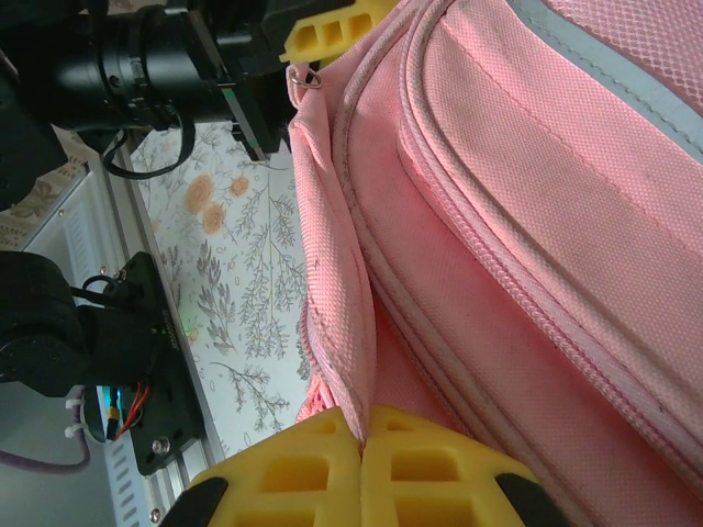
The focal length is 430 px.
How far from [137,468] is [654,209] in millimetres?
390

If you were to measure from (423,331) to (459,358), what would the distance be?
12mm

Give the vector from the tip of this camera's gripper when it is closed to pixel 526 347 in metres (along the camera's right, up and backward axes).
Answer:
(0.046, 0.013, -0.024)

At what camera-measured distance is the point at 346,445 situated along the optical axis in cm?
7.2

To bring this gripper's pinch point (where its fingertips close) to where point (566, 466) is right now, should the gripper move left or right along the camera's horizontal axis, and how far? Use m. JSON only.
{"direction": "right", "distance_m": 0.050}

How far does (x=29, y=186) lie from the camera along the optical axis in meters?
0.213

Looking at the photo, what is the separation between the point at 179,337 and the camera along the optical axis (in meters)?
0.373

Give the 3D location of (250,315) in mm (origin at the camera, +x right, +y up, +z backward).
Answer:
(-81, -41, -336)

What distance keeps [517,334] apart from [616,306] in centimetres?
2.5

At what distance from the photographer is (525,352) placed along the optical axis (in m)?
0.116

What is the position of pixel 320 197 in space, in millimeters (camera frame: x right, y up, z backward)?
(-9, 18, -114)

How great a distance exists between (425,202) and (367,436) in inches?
3.26

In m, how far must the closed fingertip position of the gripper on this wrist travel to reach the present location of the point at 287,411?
0.218

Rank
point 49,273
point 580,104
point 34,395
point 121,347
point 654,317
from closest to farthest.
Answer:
1. point 654,317
2. point 580,104
3. point 49,273
4. point 121,347
5. point 34,395

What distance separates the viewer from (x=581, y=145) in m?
0.126

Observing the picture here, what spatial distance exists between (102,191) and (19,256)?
0.249 m

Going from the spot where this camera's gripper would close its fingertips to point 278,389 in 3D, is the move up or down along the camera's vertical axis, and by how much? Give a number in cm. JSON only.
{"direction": "down", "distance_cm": 5.4}

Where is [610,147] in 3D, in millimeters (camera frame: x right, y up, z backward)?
(73, 33, -121)

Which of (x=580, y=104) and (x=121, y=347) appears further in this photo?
(x=121, y=347)

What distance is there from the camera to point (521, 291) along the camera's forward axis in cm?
11.8

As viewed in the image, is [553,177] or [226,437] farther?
[226,437]

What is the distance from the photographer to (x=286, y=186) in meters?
0.355

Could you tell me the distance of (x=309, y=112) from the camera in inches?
5.36

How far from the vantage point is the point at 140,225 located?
0.453m

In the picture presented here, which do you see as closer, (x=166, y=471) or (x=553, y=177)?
(x=553, y=177)

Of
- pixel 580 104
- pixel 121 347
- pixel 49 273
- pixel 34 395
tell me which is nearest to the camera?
pixel 580 104

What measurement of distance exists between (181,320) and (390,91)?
305 mm
